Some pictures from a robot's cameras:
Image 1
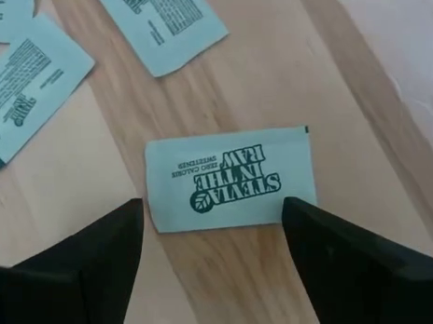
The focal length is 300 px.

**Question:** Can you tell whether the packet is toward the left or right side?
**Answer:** left

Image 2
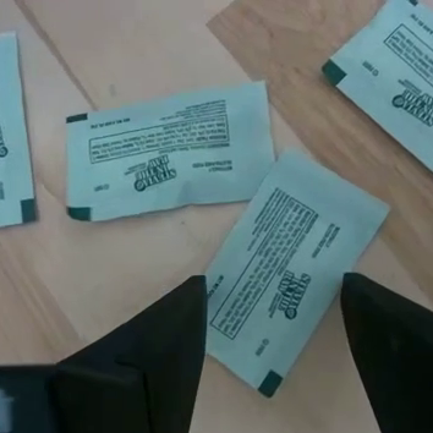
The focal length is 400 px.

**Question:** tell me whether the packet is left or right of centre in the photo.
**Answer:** right

